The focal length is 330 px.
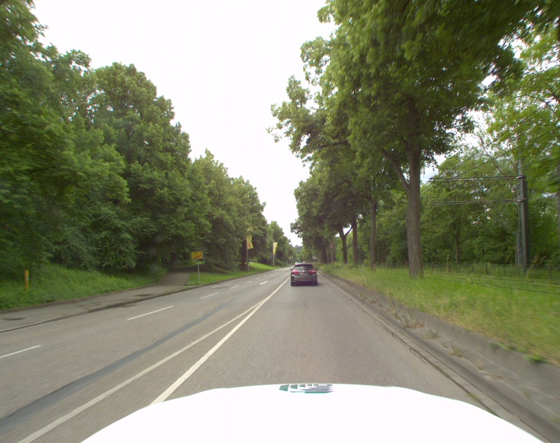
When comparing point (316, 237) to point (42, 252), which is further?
point (316, 237)

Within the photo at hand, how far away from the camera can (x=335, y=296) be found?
14.0 metres

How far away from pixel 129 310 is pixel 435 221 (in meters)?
40.9

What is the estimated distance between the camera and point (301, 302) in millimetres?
12127

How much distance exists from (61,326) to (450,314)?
10.0 metres

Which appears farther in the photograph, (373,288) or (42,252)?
(42,252)

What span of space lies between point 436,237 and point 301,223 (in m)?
18.6

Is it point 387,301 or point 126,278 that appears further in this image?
point 126,278

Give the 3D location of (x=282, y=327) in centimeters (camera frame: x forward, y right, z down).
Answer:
(746, 9, 247)

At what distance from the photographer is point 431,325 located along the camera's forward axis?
6.05 m

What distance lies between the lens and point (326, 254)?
68.0 m

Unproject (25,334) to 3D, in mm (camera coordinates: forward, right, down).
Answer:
(8291, -6286, 2796)

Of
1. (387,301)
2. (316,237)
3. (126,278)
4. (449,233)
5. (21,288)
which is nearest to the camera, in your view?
(387,301)

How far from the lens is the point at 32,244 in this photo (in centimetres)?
1712

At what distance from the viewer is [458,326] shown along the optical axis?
5.01 m

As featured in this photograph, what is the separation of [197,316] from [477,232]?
119ft

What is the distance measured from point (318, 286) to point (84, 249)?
16081mm

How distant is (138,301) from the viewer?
16.1 meters

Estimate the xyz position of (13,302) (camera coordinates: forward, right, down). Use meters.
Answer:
(13.51, -10.57, 3.26)

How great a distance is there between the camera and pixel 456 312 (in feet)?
19.9

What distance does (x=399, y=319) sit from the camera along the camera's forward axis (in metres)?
7.27

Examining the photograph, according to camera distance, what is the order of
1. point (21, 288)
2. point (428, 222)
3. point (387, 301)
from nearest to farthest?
point (387, 301), point (21, 288), point (428, 222)

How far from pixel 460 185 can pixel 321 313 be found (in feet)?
111
